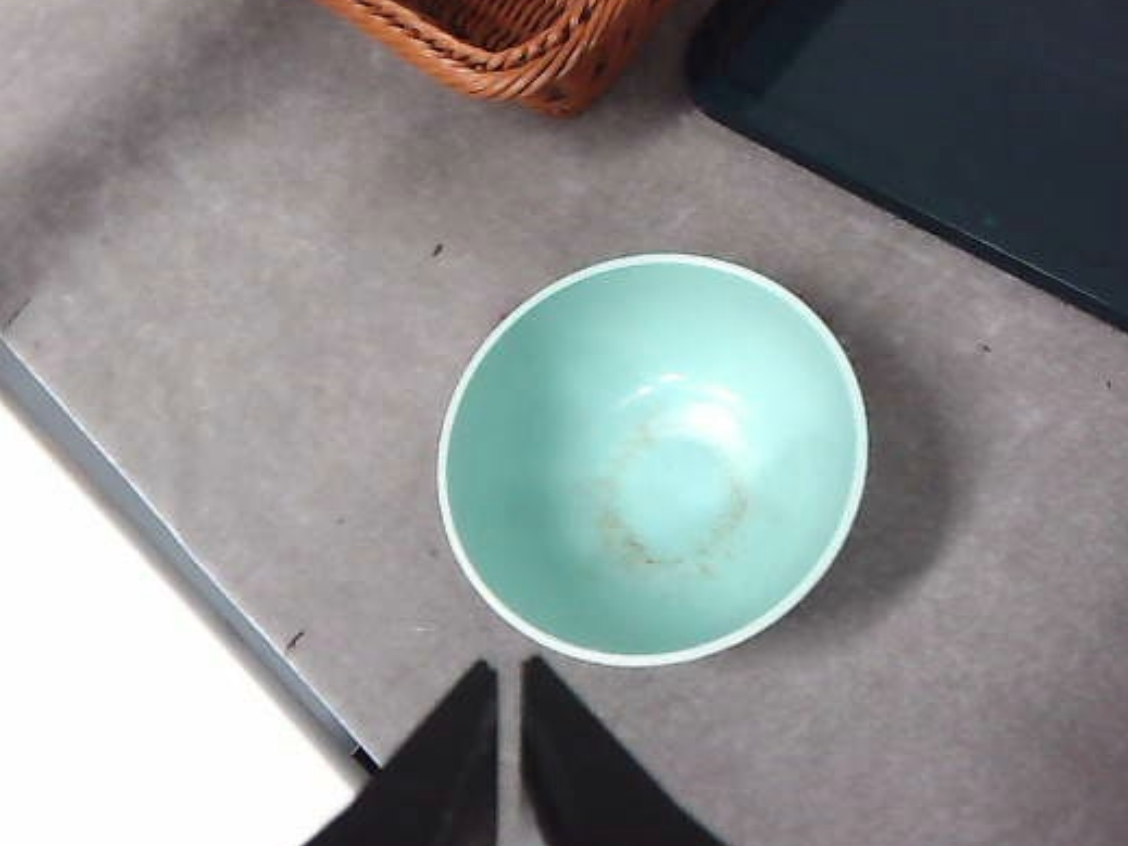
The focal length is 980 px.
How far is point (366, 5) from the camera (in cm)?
35.3
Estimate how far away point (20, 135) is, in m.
0.493
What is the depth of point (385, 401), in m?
0.372
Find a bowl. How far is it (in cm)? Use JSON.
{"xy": [653, 442], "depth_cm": 32.9}
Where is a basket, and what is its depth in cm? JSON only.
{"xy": [542, 44], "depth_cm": 31.8}
